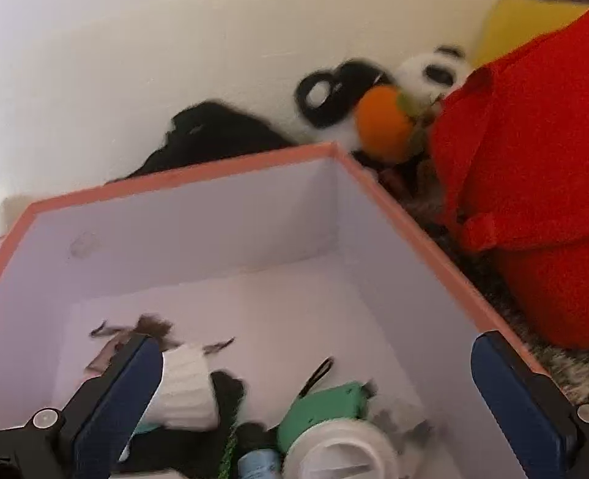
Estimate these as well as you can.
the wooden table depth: Not in this picture
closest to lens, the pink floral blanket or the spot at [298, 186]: Not in frame
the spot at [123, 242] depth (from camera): 345 mm
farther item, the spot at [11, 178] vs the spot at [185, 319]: The spot at [11, 178]
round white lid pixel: [340, 471]
